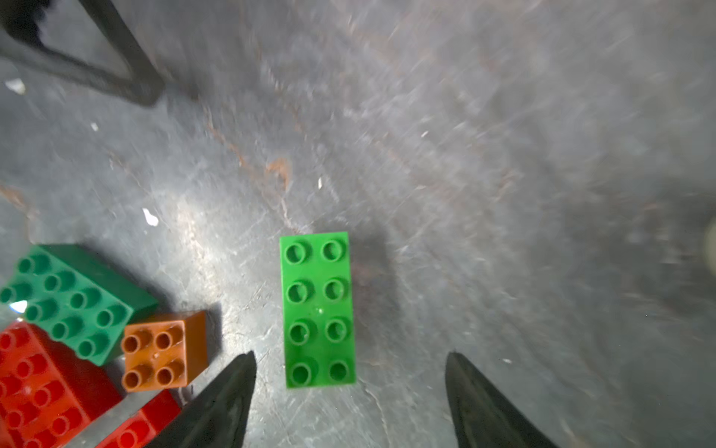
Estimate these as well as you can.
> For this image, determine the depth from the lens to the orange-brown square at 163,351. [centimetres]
Along the camera's viewing axis, the orange-brown square at 163,351 is 13.1cm out.
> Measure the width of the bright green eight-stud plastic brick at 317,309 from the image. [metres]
Measured across, the bright green eight-stud plastic brick at 317,309 comes to 0.031m.
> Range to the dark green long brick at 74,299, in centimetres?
The dark green long brick at 74,299 is at a depth of 13.0cm.
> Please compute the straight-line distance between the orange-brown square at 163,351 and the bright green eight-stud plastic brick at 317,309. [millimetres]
The 3D distance between the orange-brown square at 163,351 and the bright green eight-stud plastic brick at 317,309 comes to 88mm.
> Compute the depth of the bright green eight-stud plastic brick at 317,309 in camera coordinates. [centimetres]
The range from the camera to the bright green eight-stud plastic brick at 317,309 is 11.5cm.
